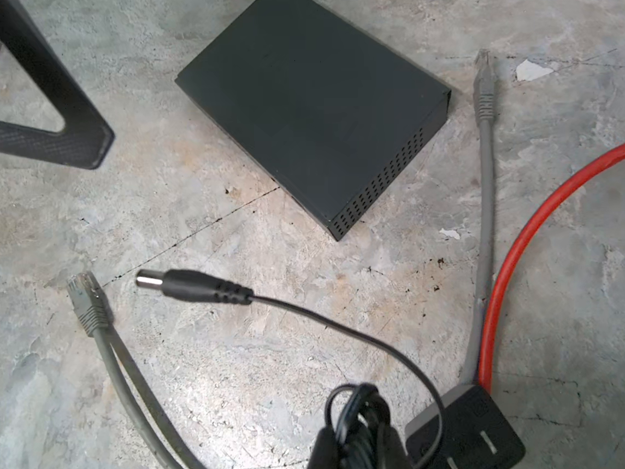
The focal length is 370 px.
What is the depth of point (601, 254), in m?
0.19
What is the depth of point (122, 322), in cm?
23.3
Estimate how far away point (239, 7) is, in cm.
30.3
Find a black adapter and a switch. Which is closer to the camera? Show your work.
Black adapter: at (470, 447), depth ≈ 12.9 cm
Switch: at (310, 112), depth ≈ 22.3 cm
Depths: 12.9 < 22.3
Answer: black adapter
